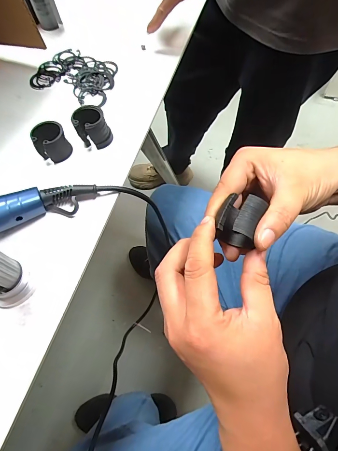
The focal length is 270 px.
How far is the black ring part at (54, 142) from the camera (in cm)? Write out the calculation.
Endpoints: (41, 122), (61, 162)
Real size ≈ 5.2 cm
Size in pixels = √((61 − 41)² + (162 − 122)²) = 45 px
Distance from the camera = focal length × real size / size in pixels = 270 × 5.2 / 45 = 31.2 cm
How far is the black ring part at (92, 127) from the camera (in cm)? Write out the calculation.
Endpoints: (81, 106), (103, 149)
Real size ≈ 5.7 cm
Size in pixels = √((103 − 81)² + (149 − 106)²) = 48 px
Distance from the camera = focal length × real size / size in pixels = 270 × 5.7 / 48 = 32.1 cm
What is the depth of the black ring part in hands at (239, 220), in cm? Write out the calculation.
Endpoints: (251, 194), (233, 247)
Real size ≈ 4.5 cm
Size in pixels = √((251 − 233)² + (247 − 194)²) = 56 px
Distance from the camera = focal length × real size / size in pixels = 270 × 4.5 / 56 = 21.7 cm
